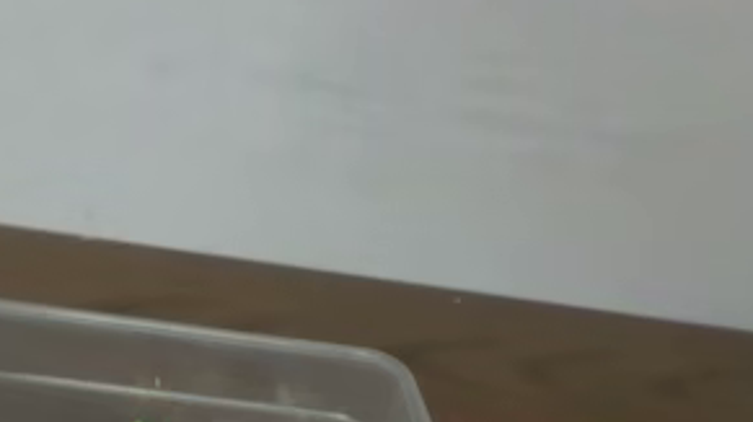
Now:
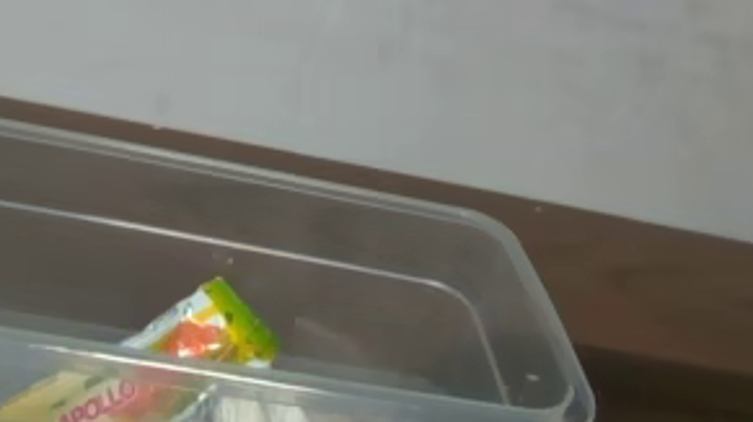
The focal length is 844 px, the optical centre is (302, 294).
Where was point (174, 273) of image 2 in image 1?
[95, 418]
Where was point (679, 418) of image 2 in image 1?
out of view
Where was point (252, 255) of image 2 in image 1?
[168, 399]
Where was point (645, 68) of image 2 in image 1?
[549, 166]
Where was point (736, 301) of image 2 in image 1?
[644, 384]
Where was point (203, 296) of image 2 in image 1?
out of view
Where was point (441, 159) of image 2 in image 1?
[363, 256]
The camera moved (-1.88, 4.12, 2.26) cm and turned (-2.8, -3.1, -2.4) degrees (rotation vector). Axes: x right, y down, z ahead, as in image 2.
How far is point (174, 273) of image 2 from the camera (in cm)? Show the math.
Match in image 1: (95, 418)
Lens distortion: small
Without the rotation = (95, 418) rotated by (2.8, 3.1, 2.4) degrees = (140, 367)
Disparity in y = 367 - 273 = 94 px
Pixels from centre = 367 - 294 = 73 px
Depth = (focal length × move down - pixels from centre × move ahead) / disparity = (844 × 4.12 - 73 × 2.26) / 94 = (3477.28 - 164.98) / 94 = 3312.3 / 94 = 35.2 cm
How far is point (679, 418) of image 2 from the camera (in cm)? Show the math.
Match in image 1: out of view, so can't triangulate
Depth by eye ≈ 42.3 cm
